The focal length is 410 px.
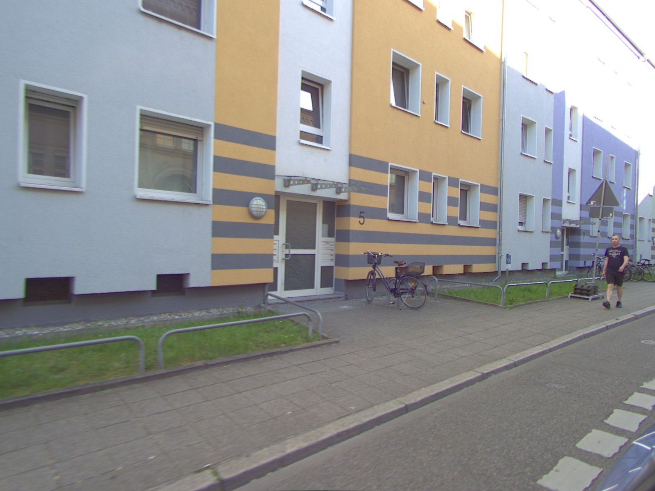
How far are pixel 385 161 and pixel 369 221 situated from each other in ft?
5.09

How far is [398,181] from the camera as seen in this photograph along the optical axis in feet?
37.5

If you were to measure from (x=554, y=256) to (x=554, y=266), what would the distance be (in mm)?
639

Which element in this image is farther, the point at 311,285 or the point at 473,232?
the point at 473,232

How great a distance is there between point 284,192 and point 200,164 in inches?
74.5

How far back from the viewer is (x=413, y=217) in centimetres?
1103

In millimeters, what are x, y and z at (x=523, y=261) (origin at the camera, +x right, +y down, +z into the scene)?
(7239, 558, 15177)

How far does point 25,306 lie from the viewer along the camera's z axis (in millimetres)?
5455

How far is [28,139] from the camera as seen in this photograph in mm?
5567

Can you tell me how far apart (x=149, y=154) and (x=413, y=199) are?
6.91m

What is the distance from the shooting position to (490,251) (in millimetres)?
13725

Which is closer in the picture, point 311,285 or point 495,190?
point 311,285

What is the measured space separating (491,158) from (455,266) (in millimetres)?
4019

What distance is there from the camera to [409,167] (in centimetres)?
1092

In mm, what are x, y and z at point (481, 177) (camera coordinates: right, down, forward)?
(4962, -2115, 13219)

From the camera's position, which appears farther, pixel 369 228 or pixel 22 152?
pixel 369 228

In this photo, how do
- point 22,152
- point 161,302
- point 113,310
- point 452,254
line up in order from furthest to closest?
point 452,254
point 161,302
point 113,310
point 22,152

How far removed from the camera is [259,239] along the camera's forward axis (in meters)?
7.69

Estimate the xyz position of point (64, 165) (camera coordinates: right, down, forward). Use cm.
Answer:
(-386, -112, 587)

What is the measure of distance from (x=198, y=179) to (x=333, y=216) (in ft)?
11.6

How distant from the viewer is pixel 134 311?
6.34 m

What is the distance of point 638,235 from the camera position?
23.7 m

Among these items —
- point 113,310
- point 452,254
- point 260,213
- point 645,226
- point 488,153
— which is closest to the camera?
point 113,310
